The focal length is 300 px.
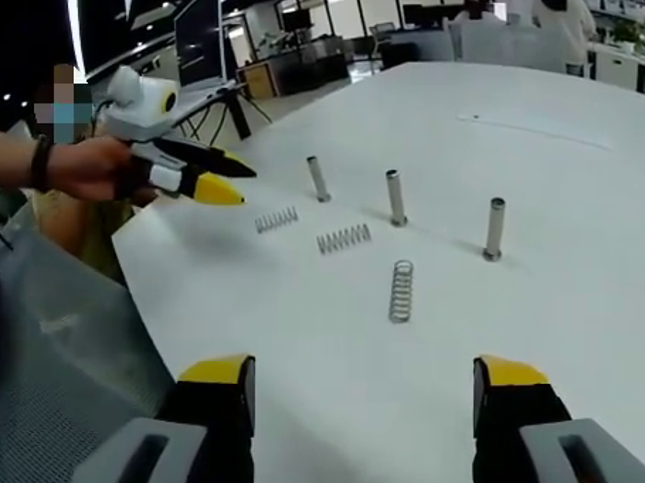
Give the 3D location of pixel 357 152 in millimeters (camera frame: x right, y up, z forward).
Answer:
(54, 140, 454)

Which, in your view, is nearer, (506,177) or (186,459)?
(186,459)

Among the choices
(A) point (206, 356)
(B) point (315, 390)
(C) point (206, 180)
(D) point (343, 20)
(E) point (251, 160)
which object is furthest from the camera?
(D) point (343, 20)

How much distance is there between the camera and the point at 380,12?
466.8 cm

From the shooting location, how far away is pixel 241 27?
4951mm

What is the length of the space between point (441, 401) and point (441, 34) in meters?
4.677

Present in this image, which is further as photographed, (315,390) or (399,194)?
(399,194)

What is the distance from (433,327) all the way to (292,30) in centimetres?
543.2

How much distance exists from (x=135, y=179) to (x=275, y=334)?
0.218 m

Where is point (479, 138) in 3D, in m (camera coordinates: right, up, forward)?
(0.239, 0.160, 0.397)

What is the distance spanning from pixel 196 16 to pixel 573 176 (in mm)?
794

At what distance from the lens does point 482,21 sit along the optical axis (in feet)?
4.744

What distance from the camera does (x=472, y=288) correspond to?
8.42 inches

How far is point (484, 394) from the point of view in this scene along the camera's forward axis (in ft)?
0.244

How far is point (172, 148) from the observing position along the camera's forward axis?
303mm

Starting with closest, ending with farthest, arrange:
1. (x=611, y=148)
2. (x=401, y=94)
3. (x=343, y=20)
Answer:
(x=611, y=148), (x=401, y=94), (x=343, y=20)

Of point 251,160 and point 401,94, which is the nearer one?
point 251,160

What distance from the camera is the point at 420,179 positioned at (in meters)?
0.349

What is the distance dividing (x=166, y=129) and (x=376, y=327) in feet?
1.005

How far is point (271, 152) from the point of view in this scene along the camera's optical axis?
21.97 inches

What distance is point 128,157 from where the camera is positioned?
0.255m

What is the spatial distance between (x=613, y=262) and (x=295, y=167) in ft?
1.457

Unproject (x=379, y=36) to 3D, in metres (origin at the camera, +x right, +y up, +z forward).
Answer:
(0.915, 3.703, 4.429)
